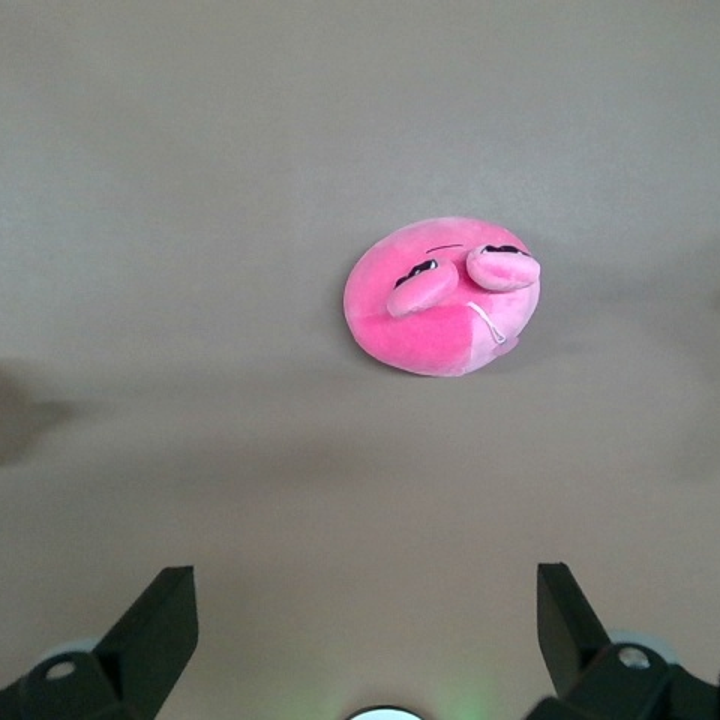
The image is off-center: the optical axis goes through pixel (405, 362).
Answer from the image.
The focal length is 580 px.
> Compute the position of the toy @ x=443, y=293 relative to the camera in inches. Axis convention: x forward, y right, z up.
19.6, 1.3, 2.3
